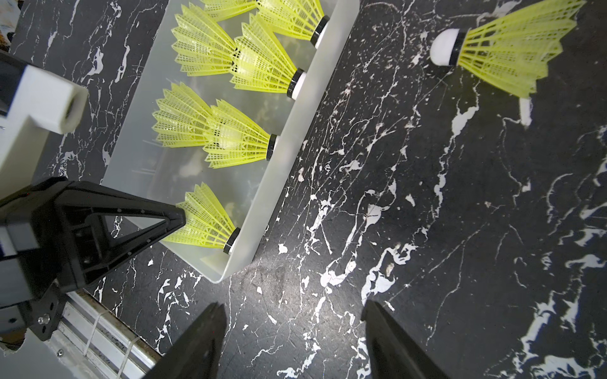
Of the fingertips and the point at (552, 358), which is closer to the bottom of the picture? The point at (552, 358) is nearer the bottom of the picture than the fingertips.
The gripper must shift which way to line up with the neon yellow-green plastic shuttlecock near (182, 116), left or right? I'd say left.
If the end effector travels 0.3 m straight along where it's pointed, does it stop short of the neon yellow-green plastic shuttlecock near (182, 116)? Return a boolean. False
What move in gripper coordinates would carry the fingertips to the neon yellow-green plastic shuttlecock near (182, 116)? It's 0.113 m left, 0.057 m up and 0.155 m forward.
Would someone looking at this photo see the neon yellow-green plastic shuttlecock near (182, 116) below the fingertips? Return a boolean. False.
